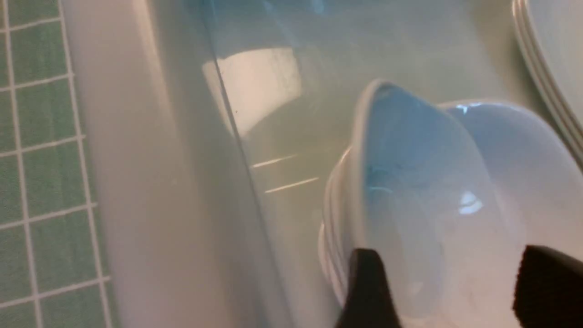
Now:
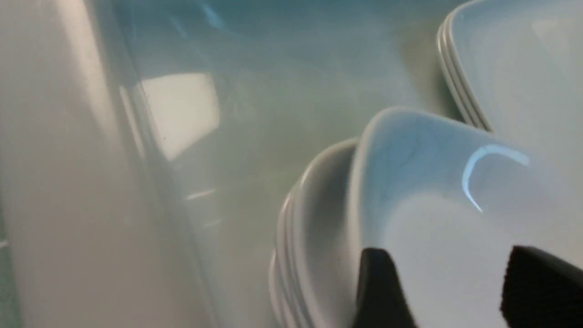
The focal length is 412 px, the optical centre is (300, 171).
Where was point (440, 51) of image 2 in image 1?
[514, 15]
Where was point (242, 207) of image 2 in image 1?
[303, 175]
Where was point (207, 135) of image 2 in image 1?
[275, 109]
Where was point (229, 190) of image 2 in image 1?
[292, 159]
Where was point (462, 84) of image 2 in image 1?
[536, 54]
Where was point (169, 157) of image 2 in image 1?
[240, 129]
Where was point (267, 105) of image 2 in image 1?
[331, 80]
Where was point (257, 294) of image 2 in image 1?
[313, 253]
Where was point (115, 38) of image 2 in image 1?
[199, 21]
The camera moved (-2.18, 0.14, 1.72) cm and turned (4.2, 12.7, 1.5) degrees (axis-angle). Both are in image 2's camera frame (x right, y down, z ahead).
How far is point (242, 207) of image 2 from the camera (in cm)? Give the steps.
Same point in image 1: (303, 175)
Lens distortion: small
Without the rotation = (303, 175) rotated by (-4.2, -12.7, -1.5) degrees = (211, 207)
Disparity in x = 211 - 242 = -31 px
Pixels from centre = 211 - 300 = -89 px
Depth = (focal length * move right - pixels from centre * move ahead) / disparity = (412 * (-2.18) - (-89) * 1.72) / (-31) = (-898.16 - (-153.08)) / (-31) = -745.08 / (-31) = 24.0 cm
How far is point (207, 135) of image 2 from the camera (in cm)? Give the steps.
Same point in image 1: (275, 109)
Lens distortion: small
Without the rotation = (275, 109) rotated by (-4.2, -12.7, -1.5) degrees = (180, 140)
Disparity in x = 180 - 207 = -27 px
Pixels from centre = 180 - 300 = -120 px
Depth = (focal length * move right - pixels from centre * move ahead) / disparity = (412 * (-2.18) - (-120) * 1.72) / (-27) = (-898.16 - (-206.4)) / (-27) = -691.76 / (-27) = 25.6 cm
